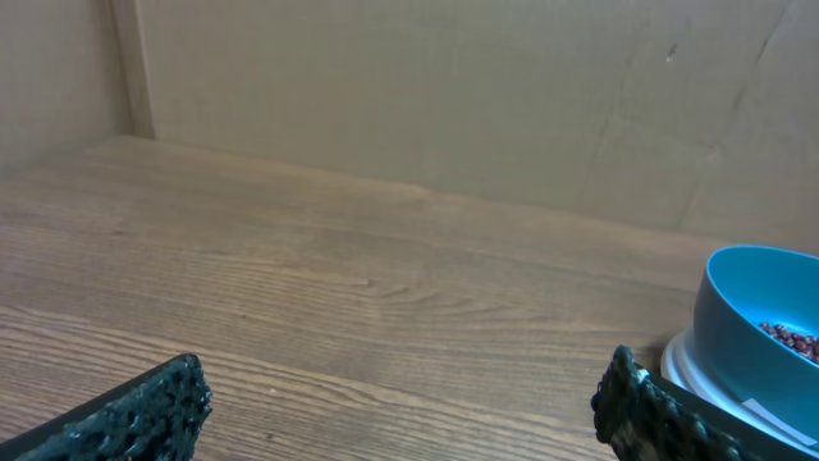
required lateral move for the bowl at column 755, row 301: right
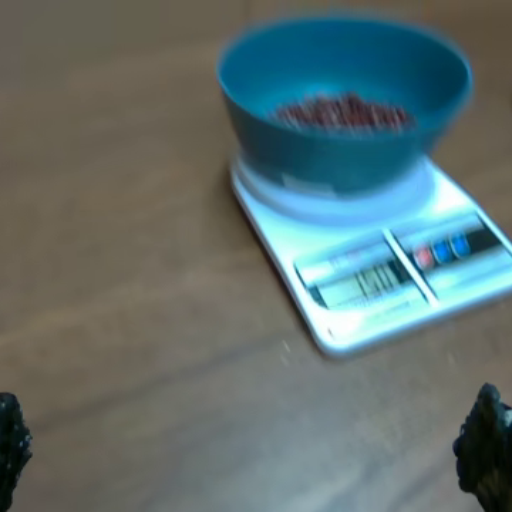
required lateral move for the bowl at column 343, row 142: right
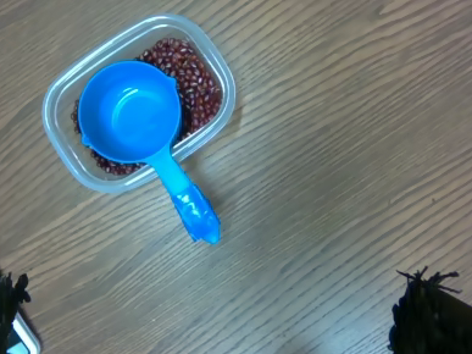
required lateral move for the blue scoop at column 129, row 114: left
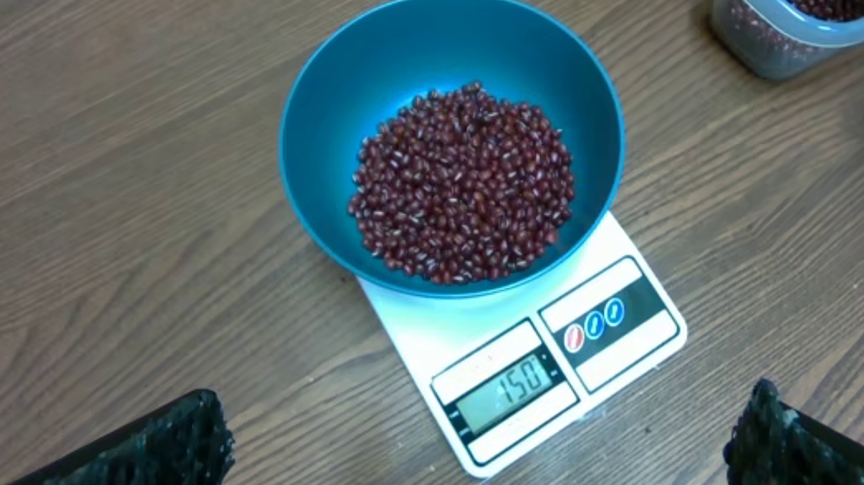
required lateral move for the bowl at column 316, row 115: left
